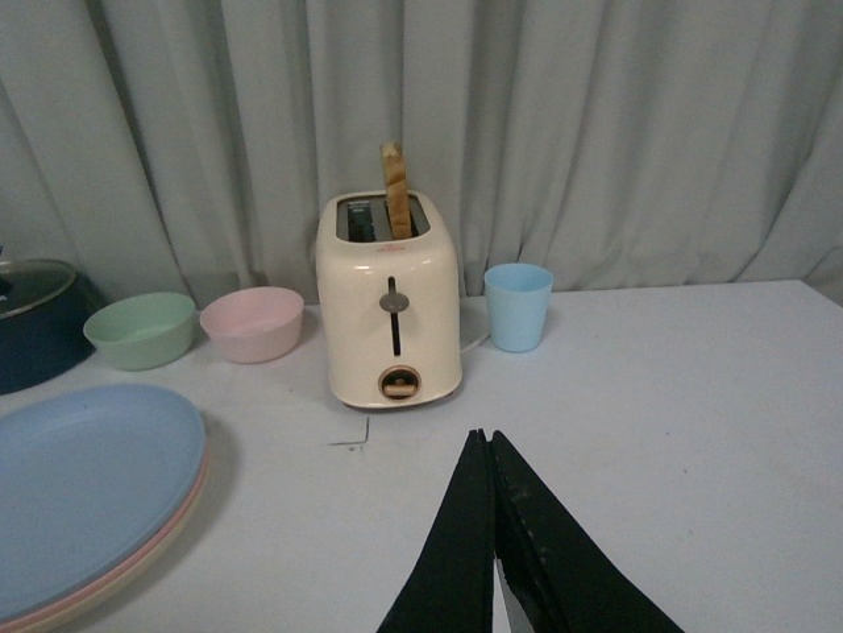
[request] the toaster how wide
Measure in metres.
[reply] 0.122
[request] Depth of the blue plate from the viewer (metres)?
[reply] 0.460
